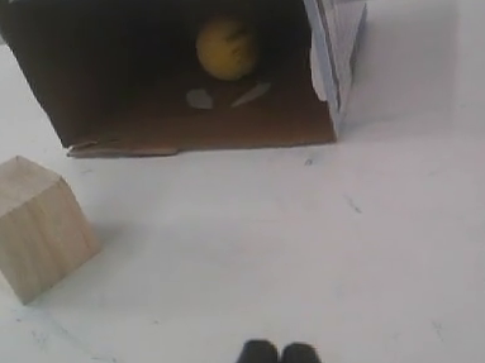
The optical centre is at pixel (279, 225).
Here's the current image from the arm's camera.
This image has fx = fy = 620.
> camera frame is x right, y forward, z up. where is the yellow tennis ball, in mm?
(-48, 563, 164)
